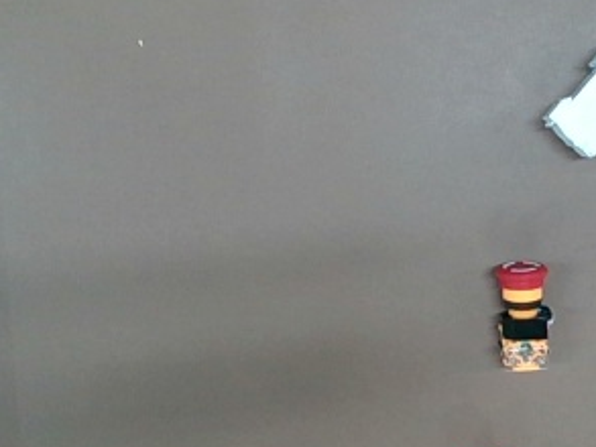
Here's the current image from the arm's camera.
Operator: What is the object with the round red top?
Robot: It looks like a push-button switch, possibly an emergency stop.
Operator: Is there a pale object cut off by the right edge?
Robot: Yes, a pale white object with grey edges is partly in view at the right edge.
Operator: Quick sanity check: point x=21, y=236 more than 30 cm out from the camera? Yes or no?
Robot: yes
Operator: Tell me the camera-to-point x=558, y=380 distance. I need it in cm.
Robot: 58.2 cm
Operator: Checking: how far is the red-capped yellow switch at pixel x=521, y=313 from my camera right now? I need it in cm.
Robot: 55.8 cm
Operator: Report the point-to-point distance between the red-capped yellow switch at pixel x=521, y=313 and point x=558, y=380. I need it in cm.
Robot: 7.0 cm
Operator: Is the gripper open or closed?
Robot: I can't tell, because the gripper's jaws aren't clearly visible in the photo.
